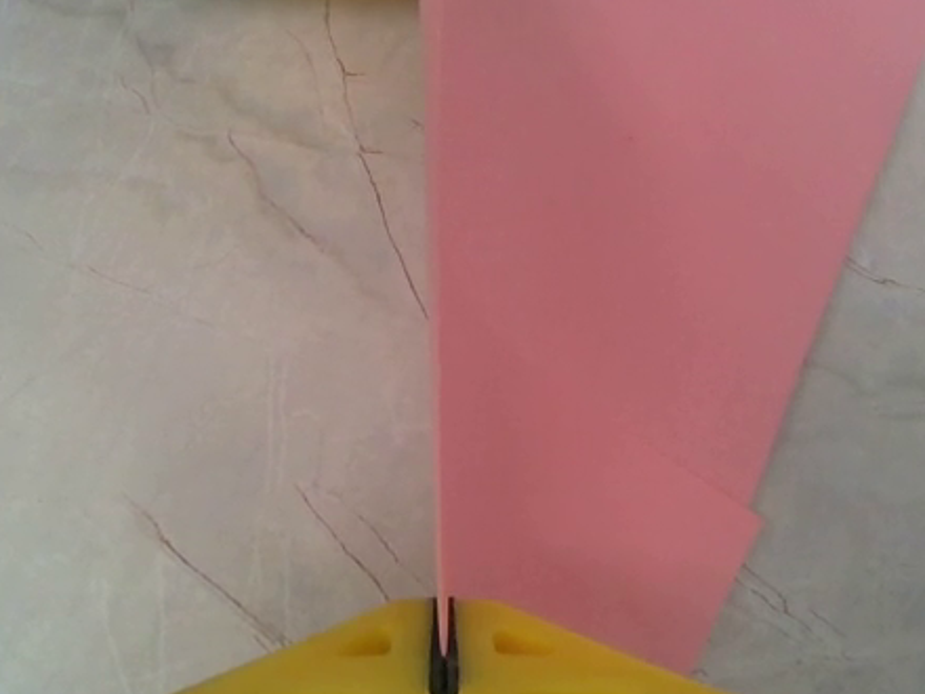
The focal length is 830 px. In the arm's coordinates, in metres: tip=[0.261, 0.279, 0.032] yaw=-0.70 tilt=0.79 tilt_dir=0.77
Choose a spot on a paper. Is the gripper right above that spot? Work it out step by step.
Paper: at (677, 24)
Going straight down, the gripper lands at: (430, 639)
Gap right in the image ~ 0.044 m
Gap up in the image ~ 0.100 m
Image right, in the arm's axes = (cos(yaw), sin(yaw)) = (cos(-0.70), sin(-0.70)) = (0.765, -0.644)
Image up, in the arm's axes = (-sin(yaw), cos(yaw)) = (0.644, 0.765)
Move = gap right * image right + gap up * image up = 0.044 * (0.765, -0.644) + 0.100 * (0.644, 0.765) = (0.098, 0.048) m
New position = tip + move = (0.261, 0.279) + (0.098, 0.048) = (0.359, 0.327) m
Length of the move = sqrt(0.098**2 + 0.048**2) = 0.109 m
Lined up (within 0.02 m)? 0.109 >= 0.02, so no
